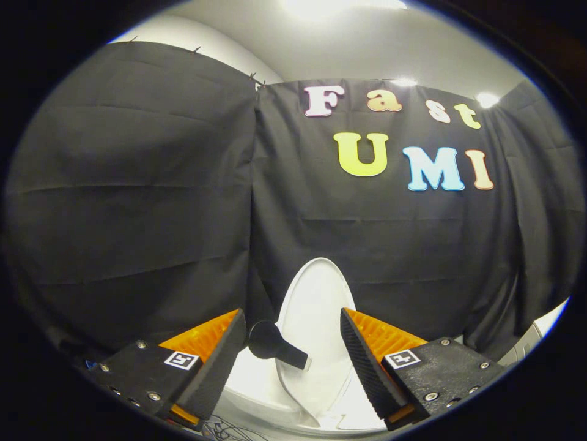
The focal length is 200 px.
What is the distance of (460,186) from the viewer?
865 mm

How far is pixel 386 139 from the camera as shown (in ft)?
3.29

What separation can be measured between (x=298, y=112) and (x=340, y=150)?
417 millimetres

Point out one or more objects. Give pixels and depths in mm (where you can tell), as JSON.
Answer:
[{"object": "toilet lid", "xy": [316, 306]}, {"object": "toilet seat", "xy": [261, 392]}, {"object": "black cloth wall", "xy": [145, 202], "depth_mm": 584}, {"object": "black handle", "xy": [273, 344]}]

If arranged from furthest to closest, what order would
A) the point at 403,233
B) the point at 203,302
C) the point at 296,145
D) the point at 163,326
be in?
the point at 296,145
the point at 403,233
the point at 203,302
the point at 163,326

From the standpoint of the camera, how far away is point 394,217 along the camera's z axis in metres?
0.97

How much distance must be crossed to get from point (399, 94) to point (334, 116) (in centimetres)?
55.7

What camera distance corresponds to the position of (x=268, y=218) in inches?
42.43

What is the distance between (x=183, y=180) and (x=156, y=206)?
0.564 ft

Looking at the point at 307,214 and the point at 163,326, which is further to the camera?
the point at 307,214

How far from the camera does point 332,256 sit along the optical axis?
103.1cm

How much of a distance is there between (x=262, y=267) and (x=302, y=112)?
3.693ft

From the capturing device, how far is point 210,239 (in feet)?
2.75

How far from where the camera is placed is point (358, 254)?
1.00m

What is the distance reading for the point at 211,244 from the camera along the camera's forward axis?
840 millimetres

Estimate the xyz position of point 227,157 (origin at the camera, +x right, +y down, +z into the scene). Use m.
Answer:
(-0.337, -0.367, 0.936)

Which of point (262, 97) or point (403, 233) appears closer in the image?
point (403, 233)

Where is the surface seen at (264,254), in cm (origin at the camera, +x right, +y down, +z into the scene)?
(-16.1, 21.4, 108.2)
